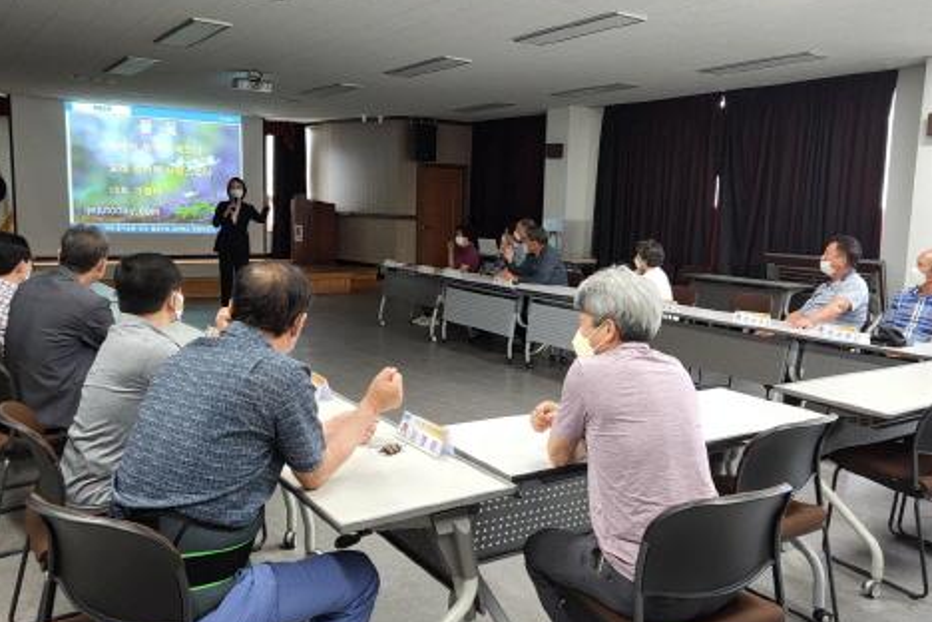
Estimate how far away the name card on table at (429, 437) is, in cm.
205.7
